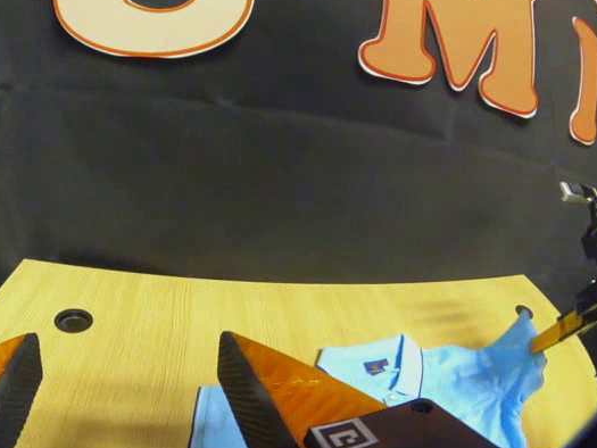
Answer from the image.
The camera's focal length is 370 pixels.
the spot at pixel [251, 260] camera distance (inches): 23.4
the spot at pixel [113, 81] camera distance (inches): 15.8
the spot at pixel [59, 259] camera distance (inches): 20.7
